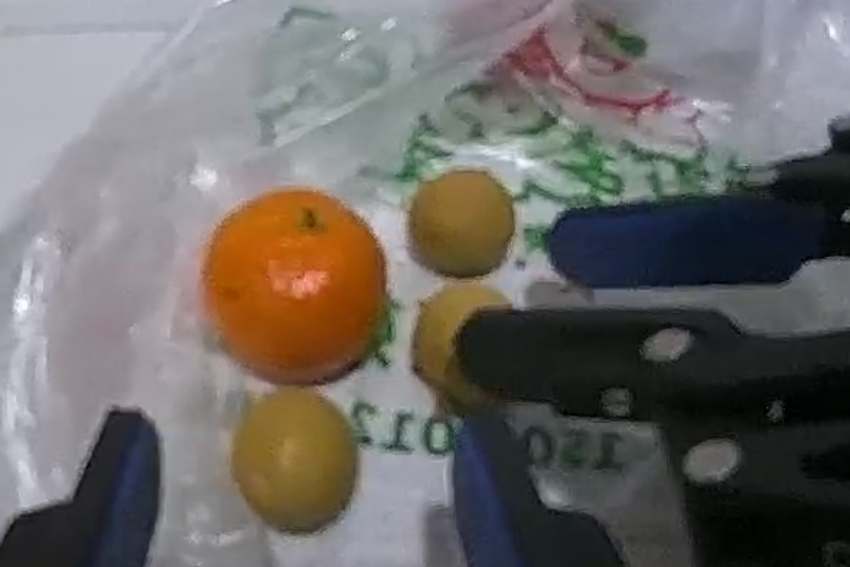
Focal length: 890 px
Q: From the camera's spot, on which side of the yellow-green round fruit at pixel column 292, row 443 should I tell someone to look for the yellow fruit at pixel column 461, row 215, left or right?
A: Right.
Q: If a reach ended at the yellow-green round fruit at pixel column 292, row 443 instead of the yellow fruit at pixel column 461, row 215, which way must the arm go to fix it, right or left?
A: Right.
